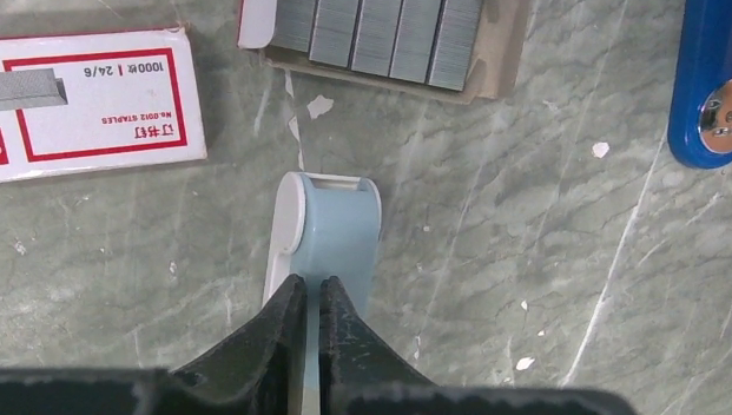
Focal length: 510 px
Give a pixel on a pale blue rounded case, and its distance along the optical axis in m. x=344, y=217, 0.15 m
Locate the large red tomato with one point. I don't see a large red tomato.
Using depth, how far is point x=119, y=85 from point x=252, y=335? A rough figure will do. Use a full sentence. As the crow flies, point x=119, y=85 to point x=252, y=335 is 0.08 m.
